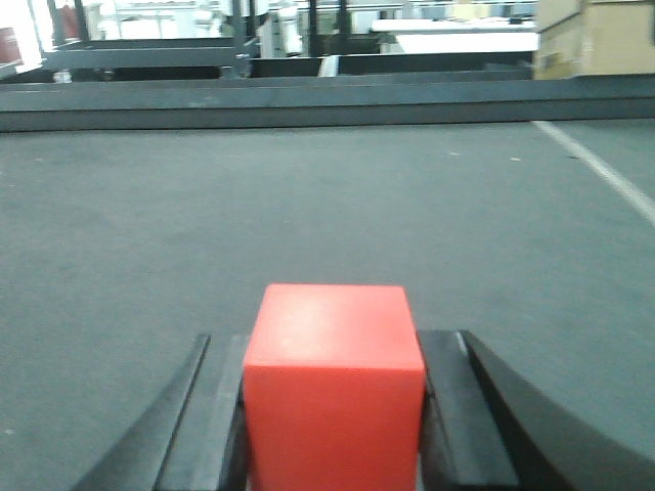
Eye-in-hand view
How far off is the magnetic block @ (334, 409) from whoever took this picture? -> It's roughly 9.5 cm from the lens.
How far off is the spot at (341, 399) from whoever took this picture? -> It's roughly 9.4 cm from the lens.
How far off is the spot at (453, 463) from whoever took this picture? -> It's roughly 7.5 cm from the lens.
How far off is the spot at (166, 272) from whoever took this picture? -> It's roughly 53.7 cm from the lens.
